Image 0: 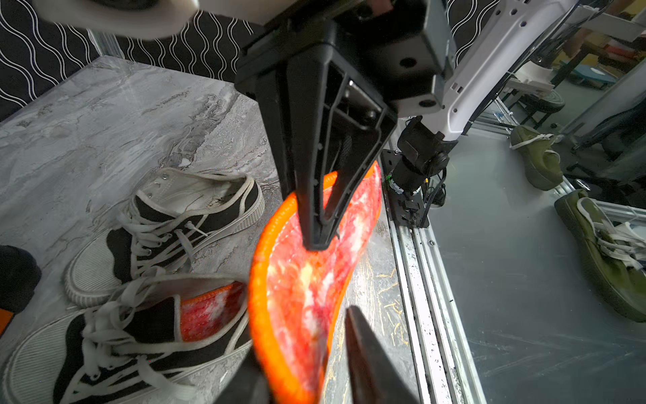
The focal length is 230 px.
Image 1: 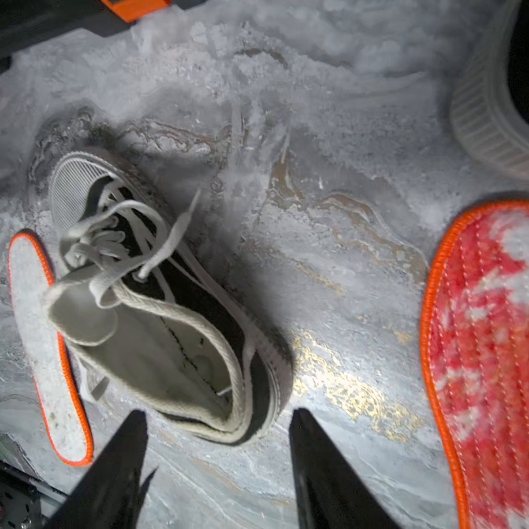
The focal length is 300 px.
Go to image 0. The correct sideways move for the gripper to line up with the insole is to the left.
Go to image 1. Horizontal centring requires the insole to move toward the right.
